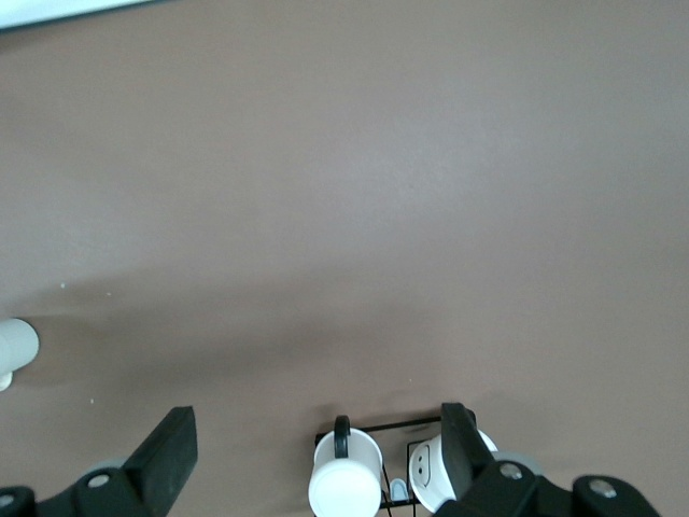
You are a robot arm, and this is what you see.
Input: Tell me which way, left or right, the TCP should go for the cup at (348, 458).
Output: right
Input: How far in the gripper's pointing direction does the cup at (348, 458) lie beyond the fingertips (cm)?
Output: Around 31.3 cm to go.
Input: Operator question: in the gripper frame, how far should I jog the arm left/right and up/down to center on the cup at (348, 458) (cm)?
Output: Shift 1.5 cm right and 21.7 cm down.
